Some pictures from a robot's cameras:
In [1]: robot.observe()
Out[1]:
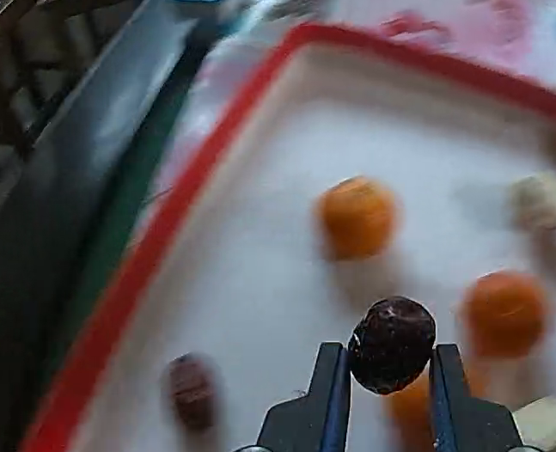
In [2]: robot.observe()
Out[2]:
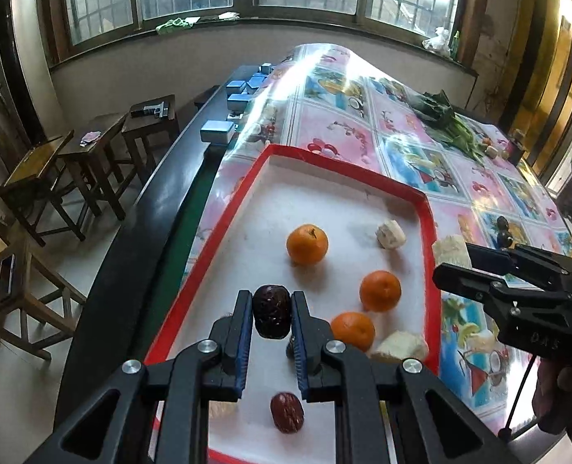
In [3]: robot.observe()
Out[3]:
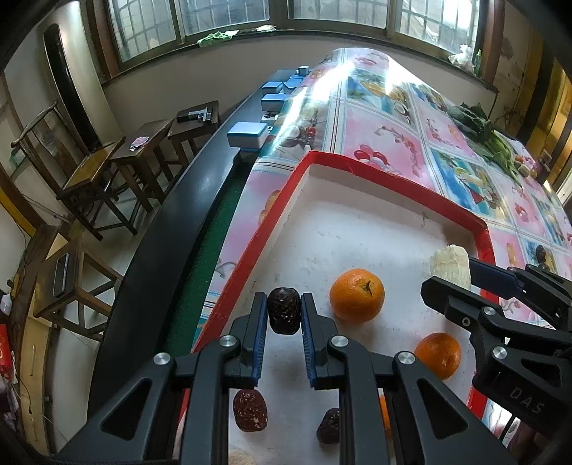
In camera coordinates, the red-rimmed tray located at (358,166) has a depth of 18 cm.
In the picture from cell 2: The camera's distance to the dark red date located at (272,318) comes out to 11 cm.
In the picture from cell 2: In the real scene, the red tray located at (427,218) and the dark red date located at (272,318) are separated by 22 cm, point to point.
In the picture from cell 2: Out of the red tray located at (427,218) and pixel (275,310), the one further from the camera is the red tray located at (427,218).
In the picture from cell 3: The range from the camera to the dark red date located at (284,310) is 11 cm.
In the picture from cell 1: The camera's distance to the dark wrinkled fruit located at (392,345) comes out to 11 cm.
